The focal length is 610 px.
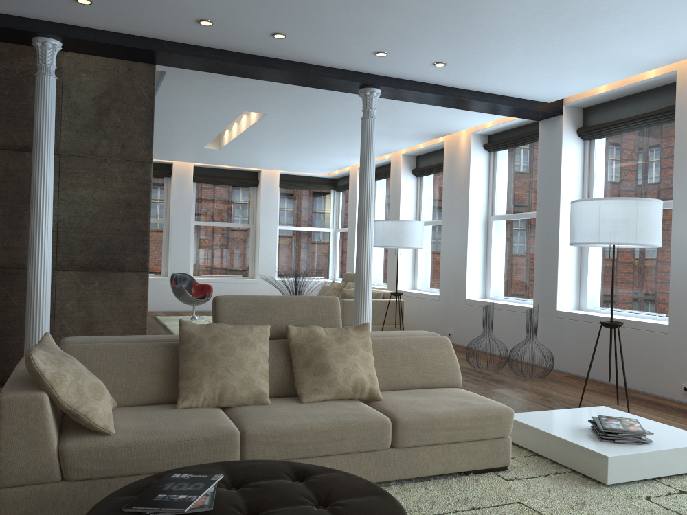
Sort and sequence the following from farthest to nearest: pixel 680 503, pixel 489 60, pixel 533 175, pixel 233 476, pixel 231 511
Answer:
1. pixel 533 175
2. pixel 489 60
3. pixel 680 503
4. pixel 233 476
5. pixel 231 511

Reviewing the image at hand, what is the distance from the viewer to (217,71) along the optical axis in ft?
18.6

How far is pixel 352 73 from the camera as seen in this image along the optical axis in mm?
5879

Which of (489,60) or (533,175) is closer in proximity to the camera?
(489,60)

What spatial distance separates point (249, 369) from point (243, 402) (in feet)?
0.56

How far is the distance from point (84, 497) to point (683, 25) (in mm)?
4944

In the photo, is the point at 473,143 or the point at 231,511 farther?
the point at 473,143

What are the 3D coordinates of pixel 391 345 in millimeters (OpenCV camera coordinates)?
(304, 554, 3821)

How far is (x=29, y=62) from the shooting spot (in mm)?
5183

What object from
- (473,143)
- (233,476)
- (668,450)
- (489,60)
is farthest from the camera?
(473,143)

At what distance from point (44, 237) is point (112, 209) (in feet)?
2.15

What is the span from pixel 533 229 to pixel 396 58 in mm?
3328

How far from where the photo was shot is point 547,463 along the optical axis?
356 centimetres

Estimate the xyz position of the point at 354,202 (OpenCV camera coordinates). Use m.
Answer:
(0.21, -1.11, 12.22)

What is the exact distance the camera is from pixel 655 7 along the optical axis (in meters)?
4.24

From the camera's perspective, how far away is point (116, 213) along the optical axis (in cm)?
547

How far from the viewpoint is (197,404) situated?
3113 mm

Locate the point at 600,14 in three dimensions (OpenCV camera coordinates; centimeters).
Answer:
(184, -175, 437)

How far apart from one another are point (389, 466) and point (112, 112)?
4.04 meters

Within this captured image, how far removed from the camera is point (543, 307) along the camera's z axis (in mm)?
7087

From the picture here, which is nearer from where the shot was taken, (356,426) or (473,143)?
(356,426)

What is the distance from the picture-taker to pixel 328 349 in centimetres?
347

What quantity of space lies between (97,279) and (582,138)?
538 centimetres
